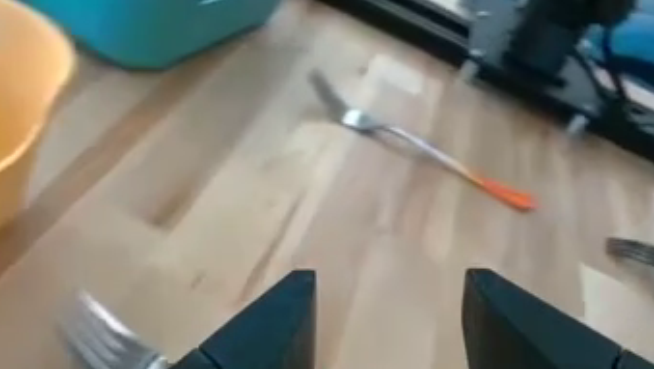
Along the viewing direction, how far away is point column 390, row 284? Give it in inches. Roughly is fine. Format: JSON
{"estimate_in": 13}

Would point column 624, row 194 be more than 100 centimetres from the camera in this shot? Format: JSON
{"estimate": false}

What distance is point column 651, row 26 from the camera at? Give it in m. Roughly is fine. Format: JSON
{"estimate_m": 1.68}

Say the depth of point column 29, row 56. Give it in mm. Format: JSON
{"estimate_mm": 248}

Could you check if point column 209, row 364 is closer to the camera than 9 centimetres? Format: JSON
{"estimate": true}

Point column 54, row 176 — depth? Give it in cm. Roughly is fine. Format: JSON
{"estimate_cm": 29}

